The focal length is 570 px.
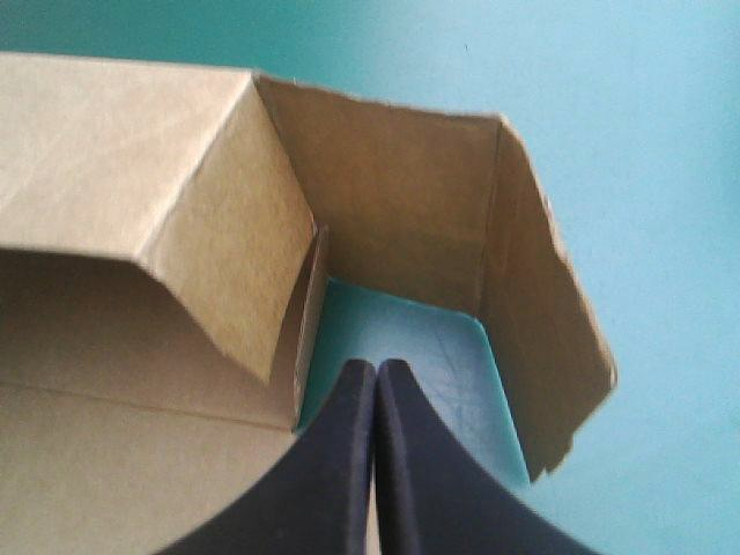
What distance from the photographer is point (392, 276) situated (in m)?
0.363

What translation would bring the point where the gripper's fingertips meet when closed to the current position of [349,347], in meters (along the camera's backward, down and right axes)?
(-0.246, 0.030, -0.014)

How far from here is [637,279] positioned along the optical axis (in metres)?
0.367

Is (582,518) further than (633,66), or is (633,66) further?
(633,66)

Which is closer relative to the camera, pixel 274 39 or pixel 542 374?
pixel 542 374

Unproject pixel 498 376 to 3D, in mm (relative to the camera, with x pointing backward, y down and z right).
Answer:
(-352, 77, 80)

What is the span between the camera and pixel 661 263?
14.55 inches

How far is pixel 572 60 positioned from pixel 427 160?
0.237 m

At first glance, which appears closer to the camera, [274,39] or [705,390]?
[705,390]

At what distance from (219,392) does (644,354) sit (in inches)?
10.33

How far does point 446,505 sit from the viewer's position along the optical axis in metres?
0.069

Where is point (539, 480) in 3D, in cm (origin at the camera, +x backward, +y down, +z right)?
(-32.5, 13.0, 9.6)

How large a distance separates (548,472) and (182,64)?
1.340ft

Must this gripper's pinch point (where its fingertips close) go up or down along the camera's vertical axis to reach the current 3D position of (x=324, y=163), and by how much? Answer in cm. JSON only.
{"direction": "up", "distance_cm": 7.7}

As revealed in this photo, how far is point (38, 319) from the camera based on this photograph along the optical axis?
0.395 metres

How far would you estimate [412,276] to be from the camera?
35.6cm

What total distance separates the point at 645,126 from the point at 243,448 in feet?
1.145

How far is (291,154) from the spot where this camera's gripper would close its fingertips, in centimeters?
19.8

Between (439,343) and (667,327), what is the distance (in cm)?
13.9

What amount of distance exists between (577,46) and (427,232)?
0.775 feet

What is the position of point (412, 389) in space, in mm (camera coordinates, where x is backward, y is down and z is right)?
(-104, 25, 8)

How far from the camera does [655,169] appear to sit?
0.397 m

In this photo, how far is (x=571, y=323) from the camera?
0.787ft

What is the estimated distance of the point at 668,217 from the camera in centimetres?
38.2

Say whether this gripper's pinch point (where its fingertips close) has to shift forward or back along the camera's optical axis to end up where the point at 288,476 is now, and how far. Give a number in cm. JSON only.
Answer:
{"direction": "back", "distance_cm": 4.6}
